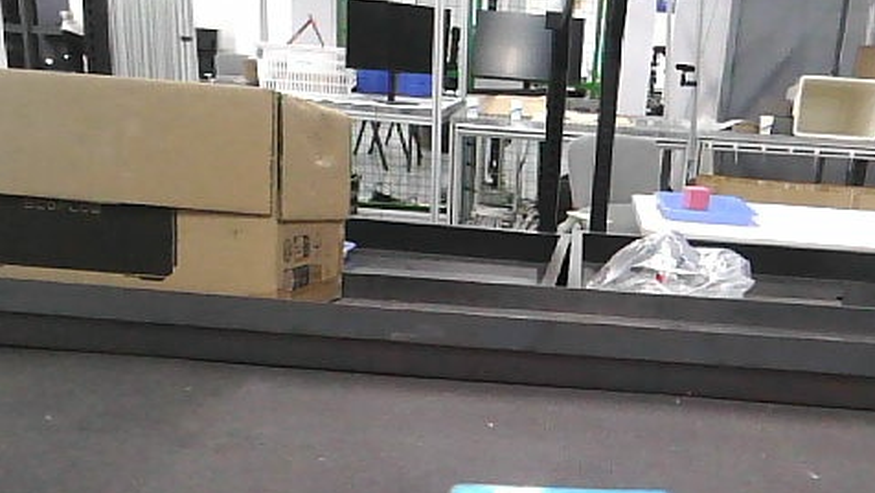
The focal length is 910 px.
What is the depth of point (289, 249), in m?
1.014
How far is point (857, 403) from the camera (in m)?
0.987
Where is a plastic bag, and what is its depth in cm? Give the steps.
Position in the image: (660, 262)
Edge pixels: (610, 260), (750, 267)
Apparent span = sqrt((750 - 610)^2 + (267 - 260)^2) = 140 px
Actual span: about 25.9 cm
Distance = focal length * actual span / apparent span = 910 * 25.9 / 140 = 168.3 cm
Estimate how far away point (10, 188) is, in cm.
97.1
